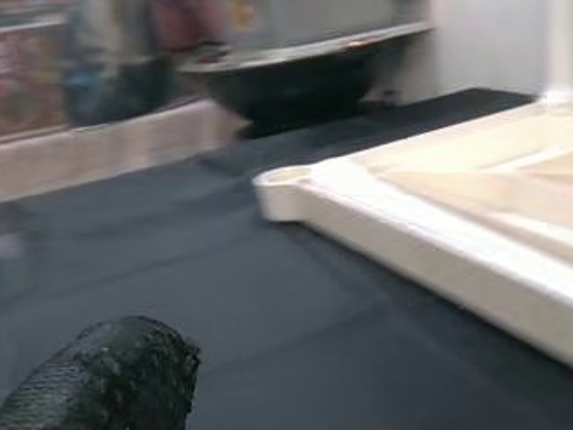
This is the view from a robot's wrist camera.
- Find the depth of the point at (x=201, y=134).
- roughly 140.6 cm
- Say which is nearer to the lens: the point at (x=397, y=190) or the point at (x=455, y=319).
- the point at (x=455, y=319)
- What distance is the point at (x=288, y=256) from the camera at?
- roughly 56.0 cm
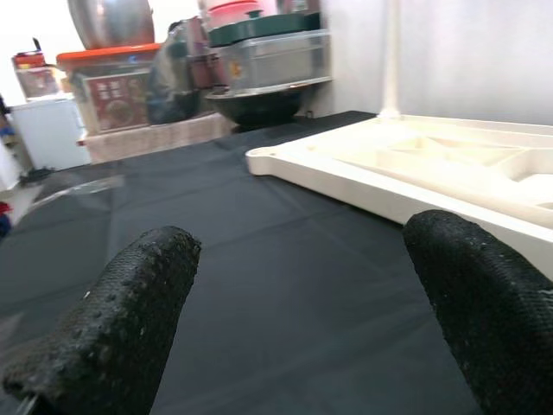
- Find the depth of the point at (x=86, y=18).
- roughly 122.2 cm
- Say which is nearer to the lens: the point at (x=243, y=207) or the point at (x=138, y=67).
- the point at (x=243, y=207)
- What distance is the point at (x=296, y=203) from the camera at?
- roughly 48.2 cm
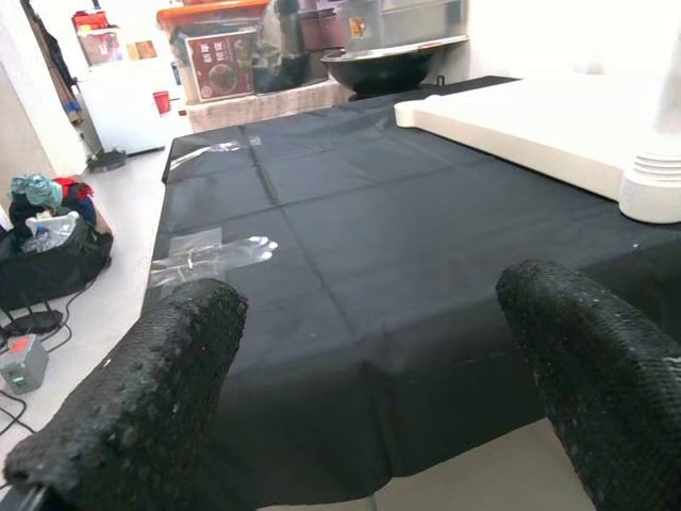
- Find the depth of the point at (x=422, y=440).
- roughly 30.5 cm
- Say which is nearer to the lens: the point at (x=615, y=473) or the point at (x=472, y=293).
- the point at (x=615, y=473)
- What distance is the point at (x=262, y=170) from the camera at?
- roughly 67.3 cm
